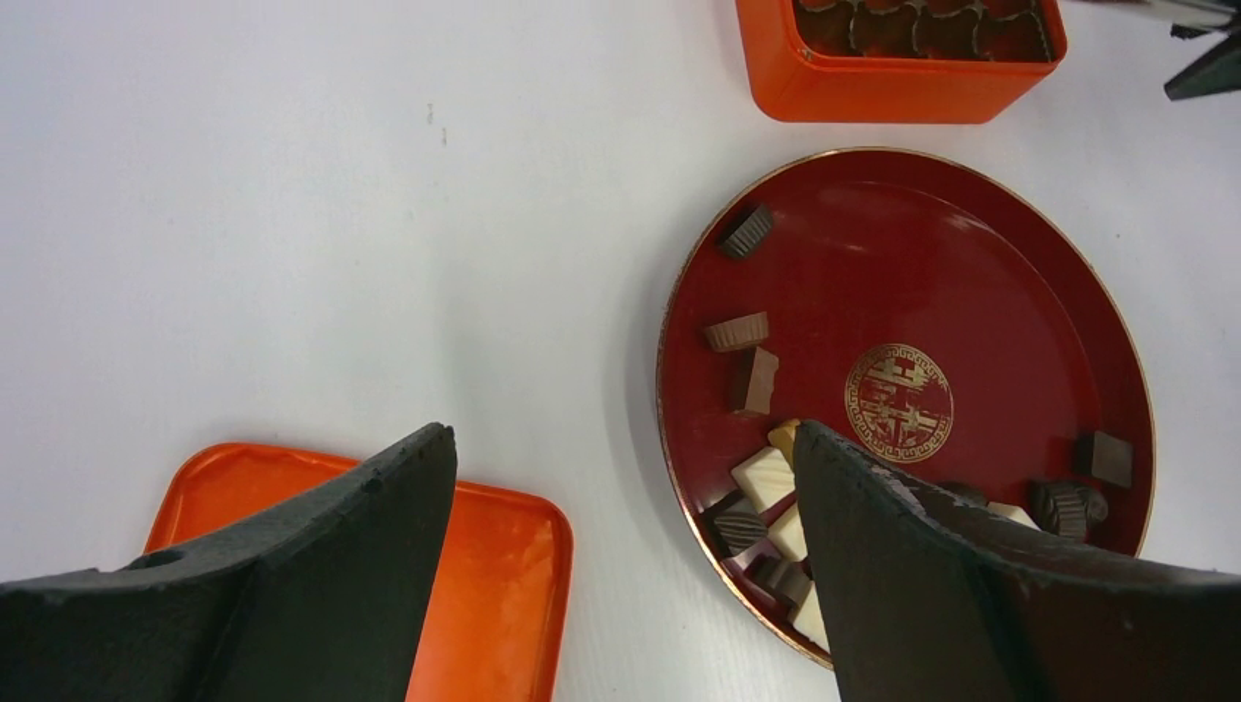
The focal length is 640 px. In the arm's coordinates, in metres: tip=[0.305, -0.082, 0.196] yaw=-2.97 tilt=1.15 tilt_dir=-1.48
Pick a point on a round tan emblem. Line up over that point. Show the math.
Round tan emblem: at (897, 394)
Going straight down, the gripper lands at: (567, 480)
Gap right in the image ≈ 0.190 m
Gap up in the image ≈ 0.048 m
Image right, in the arm's axes = (cos(yaw), sin(yaw)) = (cos(-2.97), sin(-2.97)) = (-0.985, -0.171)
Image up, in the arm's axes = (-sin(yaw), cos(yaw)) = (0.171, -0.985)
Move = gap right × image right + gap up × image up = 0.190 × (-0.985, -0.171) + 0.048 × (0.171, -0.985) = (-0.179, -0.080) m
New position = tip + move = (0.305, -0.082) + (-0.179, -0.080) = (0.126, -0.162) m
Distance to move = √((-0.179)² + (-0.080)²) = 0.196 m
Lined up before moving (within 0.02 m)? 0.196 ≥ 0.02, so no
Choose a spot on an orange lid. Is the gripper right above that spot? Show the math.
Orange lid: at (489, 647)
Going straight down, the gripper lands at: (567, 480)
Gap right in the image ≈ -0.037 m
Gap up in the image ≈ -0.078 m
Image right, in the arm's axes = (cos(yaw), sin(yaw)) = (cos(-2.97), sin(-2.97)) = (-0.985, -0.171)
Image up, in the arm's axes = (-sin(yaw), cos(yaw)) = (0.171, -0.985)
Move = gap right × image right + gap up × image up = -0.037 × (-0.985, -0.171) + (-0.078) × (0.171, -0.985) = (0.023, 0.083) m
New position = tip + move = (0.305, -0.082) + (0.023, 0.083) = (0.328, 0.001) m
Distance to move = √(0.023² + 0.083²) = 0.086 m
Lined up (within 0.02 m)? 0.086 ≥ 0.02, so no
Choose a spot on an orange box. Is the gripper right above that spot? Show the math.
Orange box: at (812, 87)
Going straight down, the gripper lands at: (567, 480)
Gap right in the image ≈ 0.137 m
Gap up in the image ≈ 0.224 m
Image right, in the arm's axes = (cos(yaw), sin(yaw)) = (cos(-2.97), sin(-2.97)) = (-0.985, -0.171)
Image up, in the arm's axes = (-sin(yaw), cos(yaw)) = (0.171, -0.985)
Move = gap right × image right + gap up × image up = 0.137 × (-0.985, -0.171) + 0.224 × (0.171, -0.985) = (-0.097, -0.244) m
New position = tip + move = (0.305, -0.082) + (-0.097, -0.244) = (0.208, -0.326) m
Distance to move = √((-0.097)² + (-0.244)²) = 0.263 m
Lined up (within 0.02 m)? 0.263 ≥ 0.02, so no
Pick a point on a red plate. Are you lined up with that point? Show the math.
Red plate: at (910, 274)
Going straight down, the gripper lands at: (567, 480)
Gap right in the image ≈ 0.208 m
Gap up in the image ≈ 0.123 m
Image right, in the arm's axes = (cos(yaw), sin(yaw)) = (cos(-2.97), sin(-2.97)) = (-0.985, -0.171)
Image up, in the arm's axes = (-sin(yaw), cos(yaw)) = (0.171, -0.985)
Move = gap right × image right + gap up × image up = 0.208 × (-0.985, -0.171) + 0.123 × (0.171, -0.985) = (-0.184, -0.157) m
New position = tip + move = (0.305, -0.082) + (-0.184, -0.157) = (0.121, -0.239) m
Distance to move = √((-0.184)² + (-0.157)²) = 0.242 m
Lined up (within 0.02 m)? 0.242 ≥ 0.02, so no
